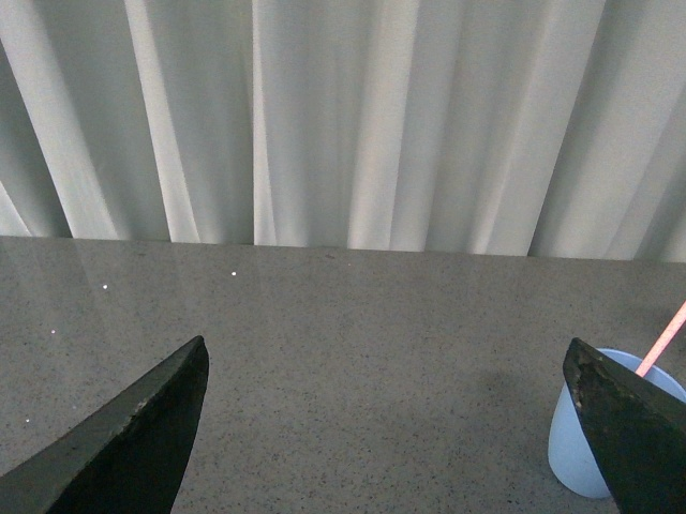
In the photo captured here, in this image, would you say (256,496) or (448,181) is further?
(448,181)

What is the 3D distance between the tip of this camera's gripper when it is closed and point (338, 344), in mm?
389

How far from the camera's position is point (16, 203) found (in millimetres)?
634

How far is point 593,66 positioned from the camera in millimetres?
527

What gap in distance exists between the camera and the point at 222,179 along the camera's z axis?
24.96 inches

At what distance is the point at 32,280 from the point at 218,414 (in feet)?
1.218

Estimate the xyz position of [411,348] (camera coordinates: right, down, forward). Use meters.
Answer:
(0.077, 0.096, 0.480)

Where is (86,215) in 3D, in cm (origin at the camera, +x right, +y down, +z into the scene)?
(-39.0, -7.2, 64.6)

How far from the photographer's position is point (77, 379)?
427mm

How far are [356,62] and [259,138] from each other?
0.158 metres

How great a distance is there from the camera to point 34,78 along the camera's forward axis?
1.716ft

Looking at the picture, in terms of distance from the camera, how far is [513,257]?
0.661m

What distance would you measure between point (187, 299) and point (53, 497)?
1.692 ft

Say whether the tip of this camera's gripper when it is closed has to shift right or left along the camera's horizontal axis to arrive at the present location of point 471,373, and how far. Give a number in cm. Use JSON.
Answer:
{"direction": "right", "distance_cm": 12.7}

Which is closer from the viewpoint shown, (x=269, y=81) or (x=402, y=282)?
(x=269, y=81)

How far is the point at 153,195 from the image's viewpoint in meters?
0.653

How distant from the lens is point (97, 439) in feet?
0.216

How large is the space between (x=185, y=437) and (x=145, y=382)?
1.6 cm

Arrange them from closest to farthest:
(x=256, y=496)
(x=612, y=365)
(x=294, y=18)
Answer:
(x=612, y=365) < (x=256, y=496) < (x=294, y=18)

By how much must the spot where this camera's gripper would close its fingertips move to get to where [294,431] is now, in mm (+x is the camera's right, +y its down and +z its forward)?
(-52, 130, 283)

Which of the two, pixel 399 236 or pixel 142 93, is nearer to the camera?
pixel 142 93

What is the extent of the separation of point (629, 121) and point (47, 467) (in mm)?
661

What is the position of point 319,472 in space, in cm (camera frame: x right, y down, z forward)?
(-1.9, 17.3, 35.2)

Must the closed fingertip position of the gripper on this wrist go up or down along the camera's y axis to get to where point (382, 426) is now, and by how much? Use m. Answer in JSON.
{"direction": "down", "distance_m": 0.129}

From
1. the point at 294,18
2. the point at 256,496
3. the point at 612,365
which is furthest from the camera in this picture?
the point at 294,18

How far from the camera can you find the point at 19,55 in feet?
1.664

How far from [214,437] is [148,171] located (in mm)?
423
